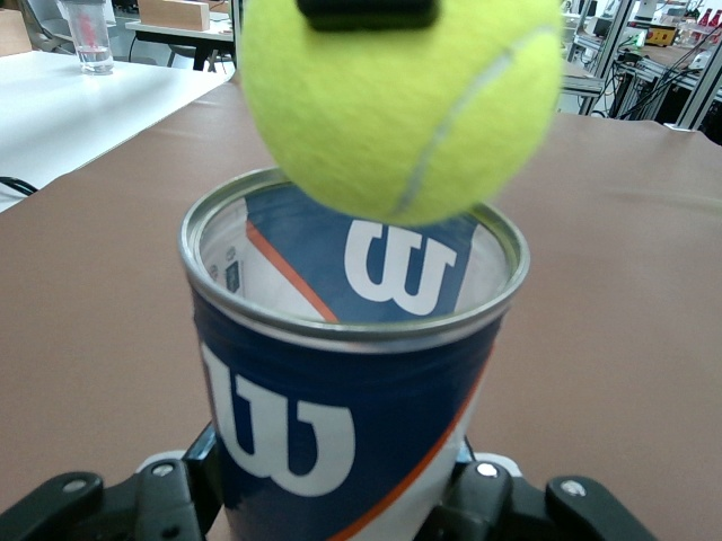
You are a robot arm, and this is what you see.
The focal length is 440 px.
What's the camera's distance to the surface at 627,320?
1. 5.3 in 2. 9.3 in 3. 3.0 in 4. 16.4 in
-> 4. 16.4 in
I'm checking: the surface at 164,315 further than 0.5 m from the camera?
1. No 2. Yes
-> 1. No
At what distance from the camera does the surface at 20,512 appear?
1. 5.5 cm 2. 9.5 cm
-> 2. 9.5 cm
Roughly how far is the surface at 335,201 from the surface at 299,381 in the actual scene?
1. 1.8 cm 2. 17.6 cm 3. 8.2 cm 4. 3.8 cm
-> 4. 3.8 cm
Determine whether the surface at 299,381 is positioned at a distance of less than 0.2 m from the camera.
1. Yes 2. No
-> 1. Yes
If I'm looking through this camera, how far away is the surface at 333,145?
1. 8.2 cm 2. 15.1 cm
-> 1. 8.2 cm
